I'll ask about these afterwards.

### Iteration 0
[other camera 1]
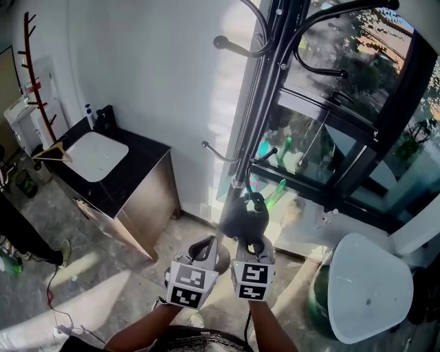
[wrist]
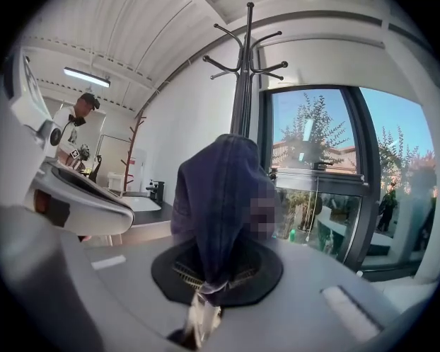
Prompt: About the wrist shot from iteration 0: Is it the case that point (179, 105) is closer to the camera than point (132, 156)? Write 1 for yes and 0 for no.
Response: 1


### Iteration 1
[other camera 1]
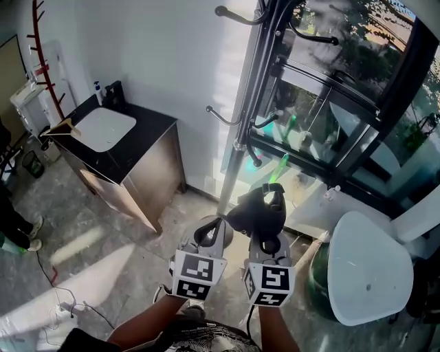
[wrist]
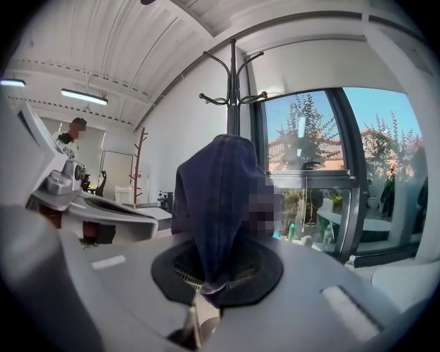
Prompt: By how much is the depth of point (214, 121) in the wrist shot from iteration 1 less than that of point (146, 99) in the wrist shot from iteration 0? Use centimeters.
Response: 144.1 centimeters

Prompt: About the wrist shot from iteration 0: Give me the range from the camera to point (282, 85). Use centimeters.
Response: 57.2 centimeters

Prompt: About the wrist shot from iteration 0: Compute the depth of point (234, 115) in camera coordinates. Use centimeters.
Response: 25.6 centimeters

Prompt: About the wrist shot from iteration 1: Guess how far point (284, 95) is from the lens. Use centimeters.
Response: 68.3 centimeters

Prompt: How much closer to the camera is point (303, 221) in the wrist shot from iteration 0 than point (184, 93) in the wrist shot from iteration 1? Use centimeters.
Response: 58.8 centimeters

